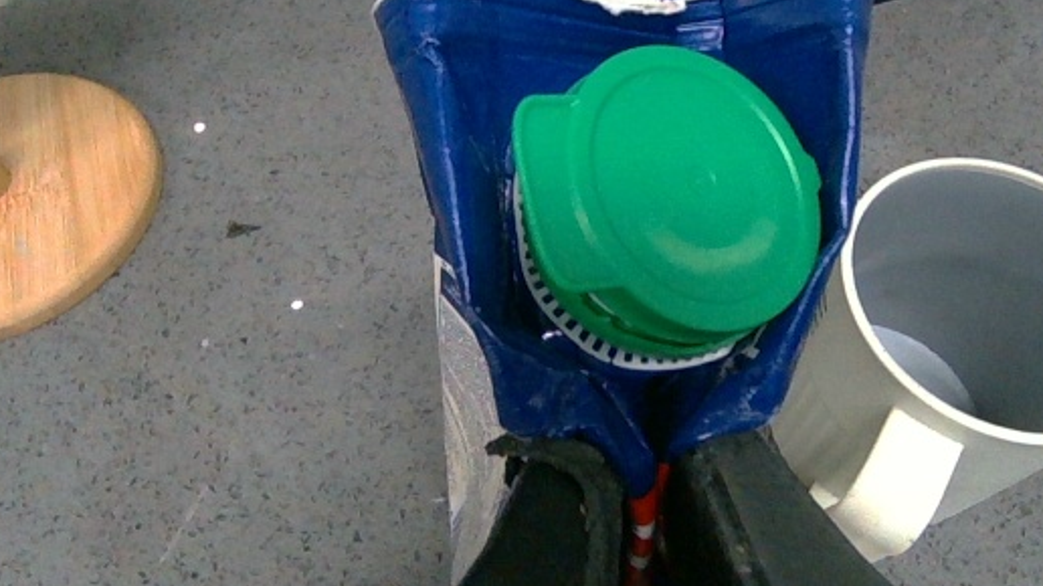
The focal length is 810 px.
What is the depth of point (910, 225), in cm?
24.0
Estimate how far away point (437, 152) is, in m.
0.079
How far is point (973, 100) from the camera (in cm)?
37.2
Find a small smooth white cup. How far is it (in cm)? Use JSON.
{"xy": [993, 336], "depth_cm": 26.1}
